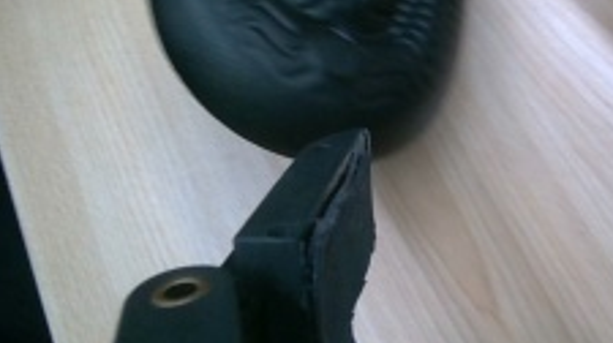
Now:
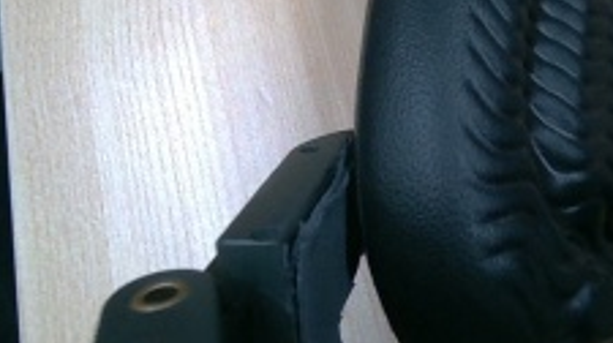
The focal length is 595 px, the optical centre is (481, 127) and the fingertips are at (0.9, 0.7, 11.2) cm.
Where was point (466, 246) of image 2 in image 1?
[212, 23]
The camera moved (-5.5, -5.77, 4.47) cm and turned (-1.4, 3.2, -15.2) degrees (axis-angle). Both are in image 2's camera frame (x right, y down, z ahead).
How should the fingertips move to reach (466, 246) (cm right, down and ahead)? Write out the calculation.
Match in image 1: (212, 23)
Lens distortion: small
With the camera's turn undone = (212, 23) rotated by (1.4, -3.2, 15.2) degrees = (210, -68)
Shift in y = -68 − 246 = -314 px
Pixels from centre = -68 − 127 = -195 px
Depth = (focal length × move down − pixels from centre × move ahead) / shift = (595 × (-5.77) − (-195) × 4.47) / (-314) = (-3433.15 − (-871.65)) / (-314) = -2561.5 / (-314) = 8.2 cm
Right of the camera = (x − centre x) × depth / focal length = (466 − 481) × 8.2 / 595 = -0.2 cm
Down from the camera = (y − centre y) × depth / focal length = (246 − 127) × 8.2 / 595 = 1.6 cm
Offset = (right, down, depth) − fingertips = (-0.2, 1.6, 8.2) − (0.9, 0.7, 11.2) = (-1.1, 0.9, -3.0) cm
Would the fingertips close on that exact spot? maybe
